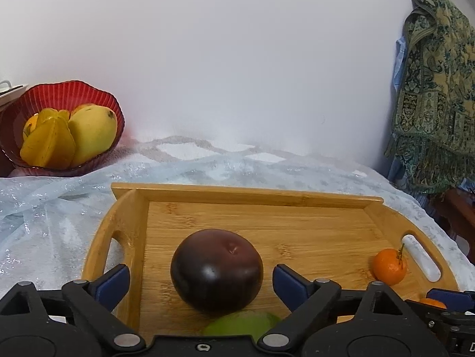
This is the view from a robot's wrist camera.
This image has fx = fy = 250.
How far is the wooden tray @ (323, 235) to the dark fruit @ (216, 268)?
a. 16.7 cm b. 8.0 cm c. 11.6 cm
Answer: a
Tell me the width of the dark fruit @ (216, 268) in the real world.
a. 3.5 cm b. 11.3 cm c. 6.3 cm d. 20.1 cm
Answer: c
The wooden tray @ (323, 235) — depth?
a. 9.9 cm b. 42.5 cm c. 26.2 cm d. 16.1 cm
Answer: c
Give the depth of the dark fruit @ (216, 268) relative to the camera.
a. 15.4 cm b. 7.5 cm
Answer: a
